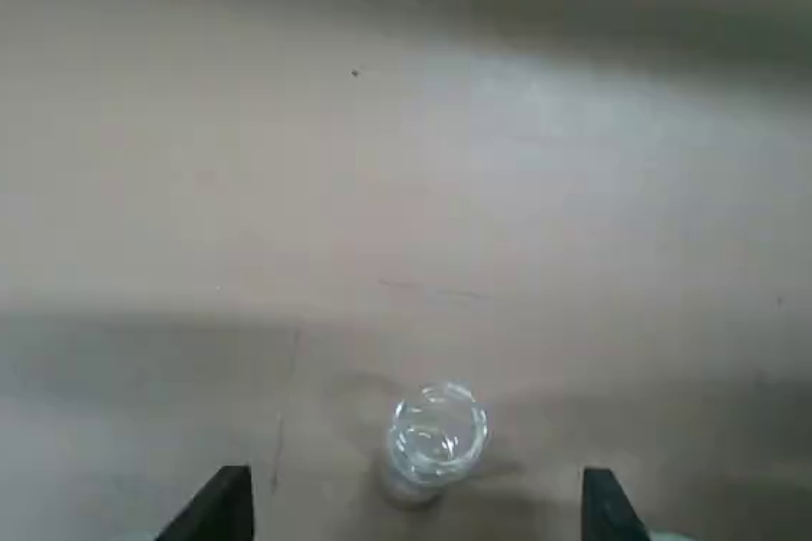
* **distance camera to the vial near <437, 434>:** 7.9 in
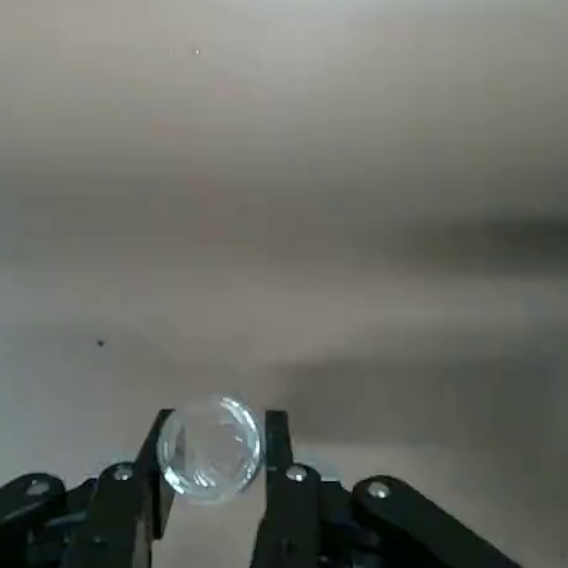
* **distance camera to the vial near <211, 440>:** 5.4 in
